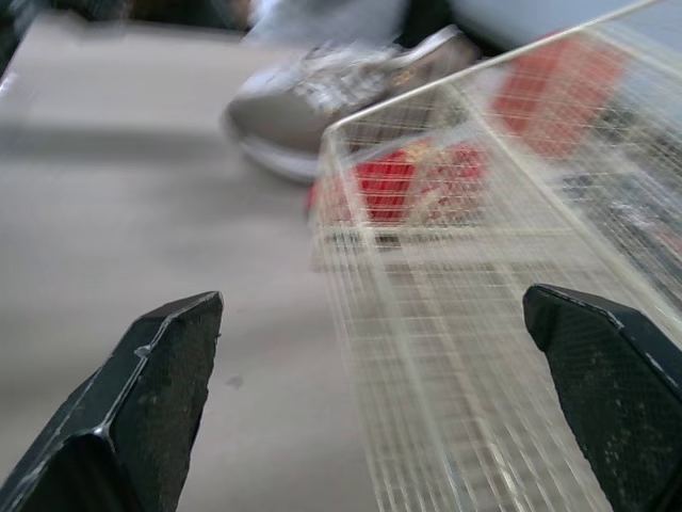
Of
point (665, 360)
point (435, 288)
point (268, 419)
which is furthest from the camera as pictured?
point (435, 288)

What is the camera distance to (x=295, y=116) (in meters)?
0.338

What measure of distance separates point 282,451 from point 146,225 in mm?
188

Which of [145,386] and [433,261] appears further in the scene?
[433,261]

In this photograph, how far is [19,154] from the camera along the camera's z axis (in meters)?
0.332

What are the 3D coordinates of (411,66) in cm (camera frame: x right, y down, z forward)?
(6.2, -16.6, 35.7)

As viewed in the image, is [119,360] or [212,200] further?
[212,200]

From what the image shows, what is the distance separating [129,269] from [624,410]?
0.892 feet

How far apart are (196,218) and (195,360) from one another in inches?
9.82

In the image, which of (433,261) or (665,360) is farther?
(433,261)

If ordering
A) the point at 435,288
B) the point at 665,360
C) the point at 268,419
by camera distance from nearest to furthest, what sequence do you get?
the point at 665,360 → the point at 268,419 → the point at 435,288

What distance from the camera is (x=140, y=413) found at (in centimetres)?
6.1

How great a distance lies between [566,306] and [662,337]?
0.060ft

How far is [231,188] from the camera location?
1.138 feet

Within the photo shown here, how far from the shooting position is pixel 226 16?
0.789m

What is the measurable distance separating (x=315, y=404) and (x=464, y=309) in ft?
0.420

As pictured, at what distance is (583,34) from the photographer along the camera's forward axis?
22.0 cm

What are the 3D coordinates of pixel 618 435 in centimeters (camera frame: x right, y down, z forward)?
(4.7, 2.9, 6.9)

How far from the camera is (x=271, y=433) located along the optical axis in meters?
0.209

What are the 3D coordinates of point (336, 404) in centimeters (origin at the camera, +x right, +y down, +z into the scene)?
(-0.2, 7.9, 22.6)

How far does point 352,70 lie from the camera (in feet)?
1.152

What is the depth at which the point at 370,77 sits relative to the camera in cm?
34.8
